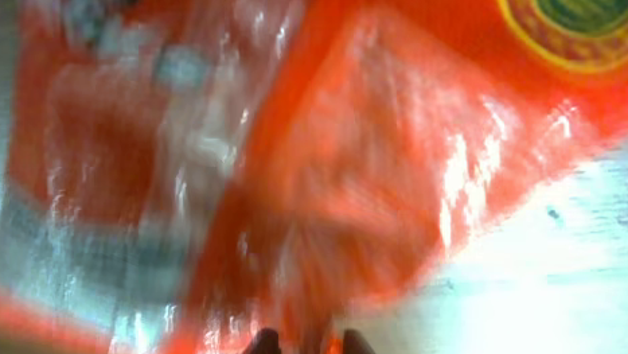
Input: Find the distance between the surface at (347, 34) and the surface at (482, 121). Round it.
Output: 0.04 m
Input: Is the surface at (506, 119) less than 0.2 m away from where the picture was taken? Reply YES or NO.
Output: YES
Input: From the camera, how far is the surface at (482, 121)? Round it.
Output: 0.10 m
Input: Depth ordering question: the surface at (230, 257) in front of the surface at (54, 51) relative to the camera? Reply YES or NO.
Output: NO
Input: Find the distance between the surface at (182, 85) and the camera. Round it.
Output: 0.09 m
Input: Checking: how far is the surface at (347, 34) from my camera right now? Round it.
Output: 0.09 m
